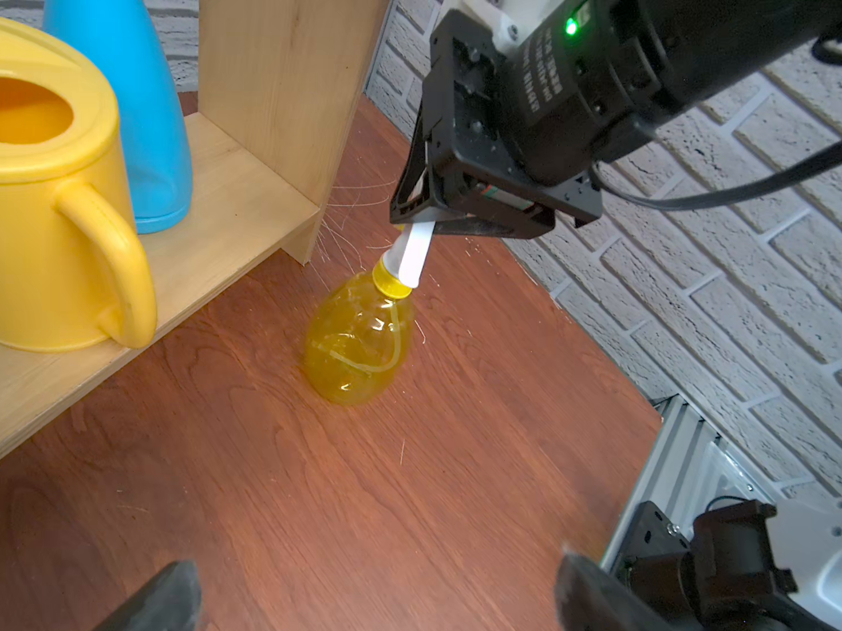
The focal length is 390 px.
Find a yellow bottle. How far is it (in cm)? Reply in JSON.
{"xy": [361, 327], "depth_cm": 30.3}
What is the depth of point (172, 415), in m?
0.31
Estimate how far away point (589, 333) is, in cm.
63.4
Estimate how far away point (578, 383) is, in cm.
50.7
